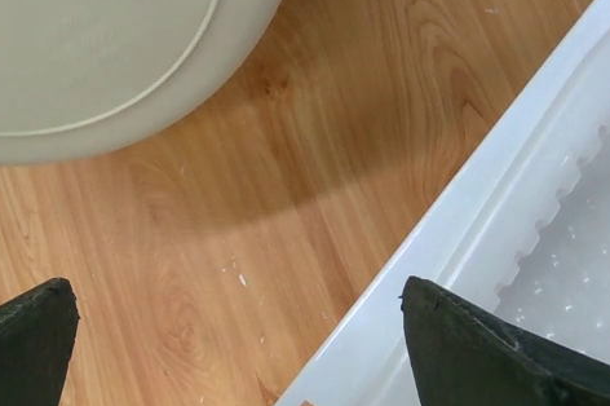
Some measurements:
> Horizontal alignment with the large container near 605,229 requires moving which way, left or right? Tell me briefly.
Right, judging by the image.
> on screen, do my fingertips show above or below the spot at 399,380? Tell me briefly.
The fingertips appear above the spot at 399,380 in the picture.
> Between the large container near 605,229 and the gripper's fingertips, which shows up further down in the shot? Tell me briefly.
The gripper's fingertips are further down in the shot.
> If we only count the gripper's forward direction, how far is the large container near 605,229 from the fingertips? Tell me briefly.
Approximately 11.1 centimeters.
